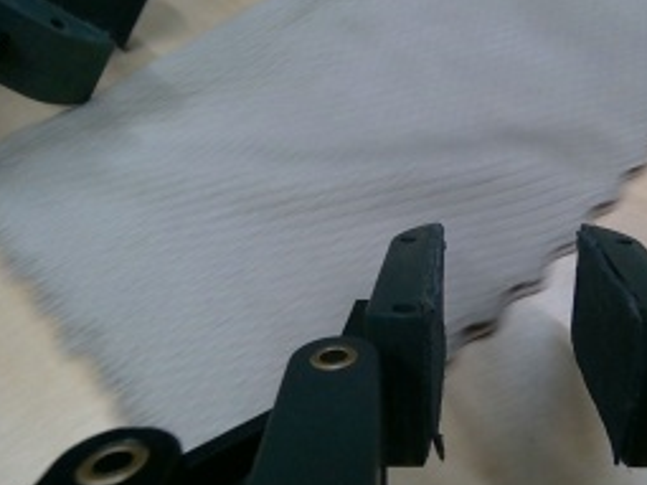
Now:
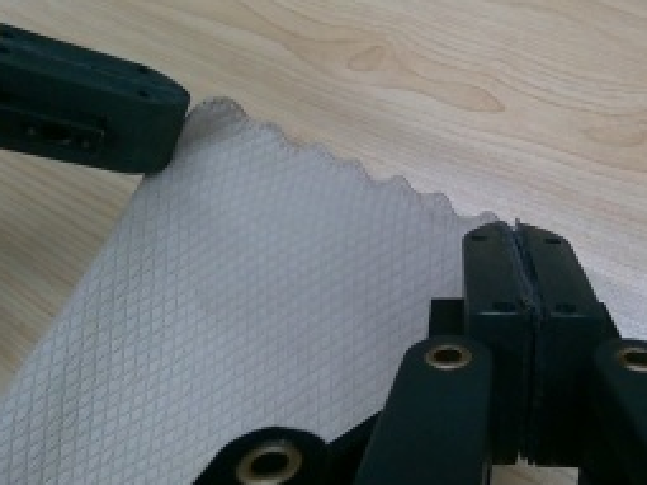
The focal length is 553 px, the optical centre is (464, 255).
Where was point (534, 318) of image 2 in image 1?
on the gripper
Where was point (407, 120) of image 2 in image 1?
out of view
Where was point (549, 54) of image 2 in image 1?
out of view
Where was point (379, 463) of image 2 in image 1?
on the gripper
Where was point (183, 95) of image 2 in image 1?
moved
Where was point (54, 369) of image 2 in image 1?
out of view
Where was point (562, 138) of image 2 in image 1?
out of view
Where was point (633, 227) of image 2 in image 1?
out of view
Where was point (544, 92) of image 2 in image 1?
out of view
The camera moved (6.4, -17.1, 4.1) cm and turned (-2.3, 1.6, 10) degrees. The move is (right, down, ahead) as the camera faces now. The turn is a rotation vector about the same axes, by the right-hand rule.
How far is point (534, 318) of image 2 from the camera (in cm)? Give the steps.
Match in image 1: it moves with the camera, so can't triangulate
Depth ≈ 8.2 cm
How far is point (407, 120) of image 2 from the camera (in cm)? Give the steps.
Match in image 1: out of view, so can't triangulate
Depth ≈ 19.2 cm
